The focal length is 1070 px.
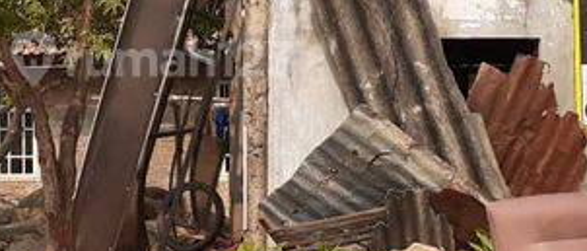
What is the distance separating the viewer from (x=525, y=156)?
7062mm

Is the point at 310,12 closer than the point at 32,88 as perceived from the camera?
Yes

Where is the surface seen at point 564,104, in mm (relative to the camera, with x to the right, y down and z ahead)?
(1758, -149, 7290)

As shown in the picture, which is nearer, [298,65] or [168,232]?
[298,65]

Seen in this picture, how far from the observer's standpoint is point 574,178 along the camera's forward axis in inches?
280

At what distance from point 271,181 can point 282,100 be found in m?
0.56

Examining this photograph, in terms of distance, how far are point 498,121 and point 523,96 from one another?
0.74ft

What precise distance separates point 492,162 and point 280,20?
1.64 meters

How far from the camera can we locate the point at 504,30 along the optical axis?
7284 millimetres

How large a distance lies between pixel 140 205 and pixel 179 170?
7.90 feet

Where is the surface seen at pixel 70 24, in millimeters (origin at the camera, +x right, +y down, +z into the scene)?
(-2059, -934, 9711)

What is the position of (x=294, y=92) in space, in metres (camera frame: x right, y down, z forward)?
(0.00, -0.22, 7.23)

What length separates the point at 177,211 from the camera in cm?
1046

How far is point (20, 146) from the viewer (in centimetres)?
1732

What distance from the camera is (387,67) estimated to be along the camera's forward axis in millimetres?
7010

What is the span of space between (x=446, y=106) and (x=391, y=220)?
835mm

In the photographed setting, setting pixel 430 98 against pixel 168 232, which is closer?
pixel 430 98

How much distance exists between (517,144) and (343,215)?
124 centimetres

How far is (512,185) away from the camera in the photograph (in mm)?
7022

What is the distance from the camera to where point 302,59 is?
7225 mm

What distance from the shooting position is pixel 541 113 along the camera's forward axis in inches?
277
